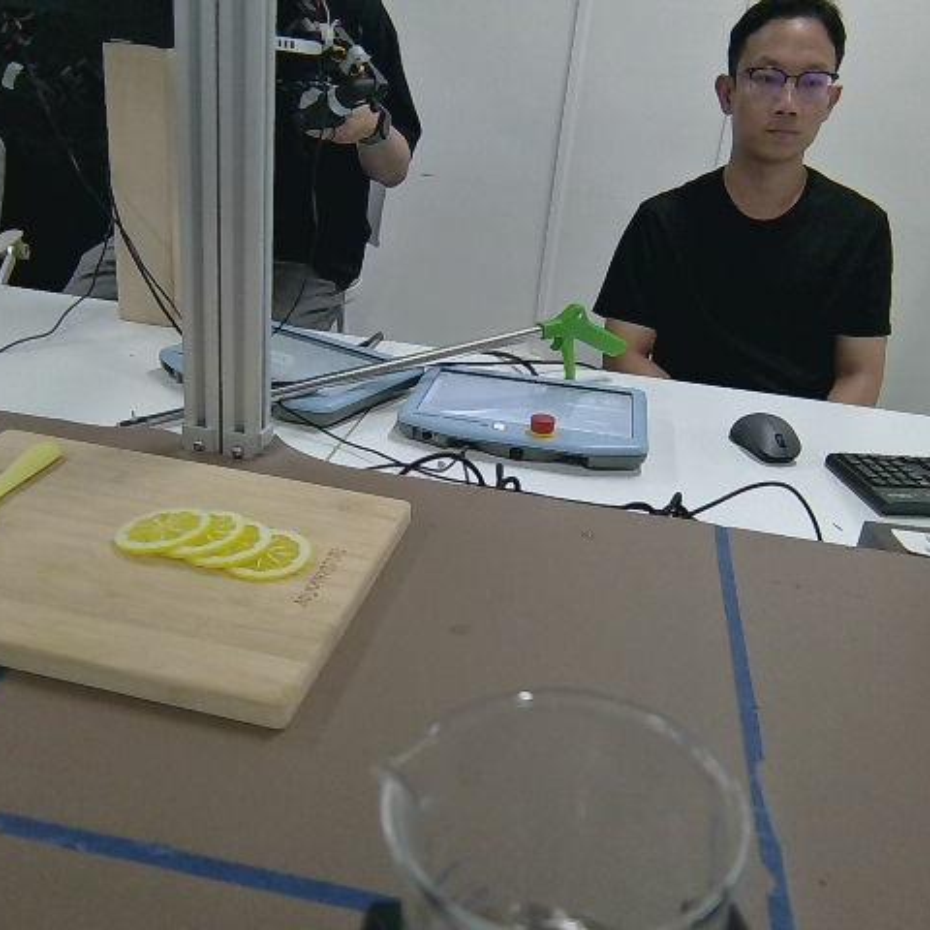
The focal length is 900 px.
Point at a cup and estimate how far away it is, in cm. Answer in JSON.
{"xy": [555, 808], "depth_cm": 14.2}
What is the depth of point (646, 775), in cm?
13.7
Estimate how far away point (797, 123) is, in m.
1.438
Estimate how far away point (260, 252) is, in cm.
65.7
